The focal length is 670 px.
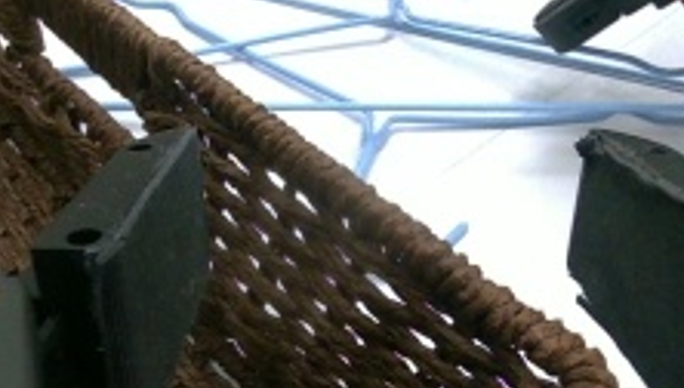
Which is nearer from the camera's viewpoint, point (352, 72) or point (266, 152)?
point (266, 152)

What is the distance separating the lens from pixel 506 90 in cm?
38.9

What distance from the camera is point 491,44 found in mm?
416

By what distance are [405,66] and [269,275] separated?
232 mm

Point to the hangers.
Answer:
(494, 106)

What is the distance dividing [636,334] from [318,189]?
0.084 meters

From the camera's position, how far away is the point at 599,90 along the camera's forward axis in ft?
1.316

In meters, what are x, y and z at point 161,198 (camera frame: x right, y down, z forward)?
(-0.025, 0.001, 0.094)

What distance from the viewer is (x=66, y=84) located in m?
0.251

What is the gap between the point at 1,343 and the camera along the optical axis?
0.222 feet

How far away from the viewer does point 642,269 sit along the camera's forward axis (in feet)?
0.310

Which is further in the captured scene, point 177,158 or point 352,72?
point 352,72

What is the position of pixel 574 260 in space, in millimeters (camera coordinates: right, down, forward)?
(41, 12, 118)

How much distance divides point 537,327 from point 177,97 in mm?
117

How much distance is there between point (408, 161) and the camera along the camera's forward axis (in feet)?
1.103

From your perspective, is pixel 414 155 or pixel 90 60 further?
pixel 414 155

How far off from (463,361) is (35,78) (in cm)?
20.0

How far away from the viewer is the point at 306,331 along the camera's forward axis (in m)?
0.186
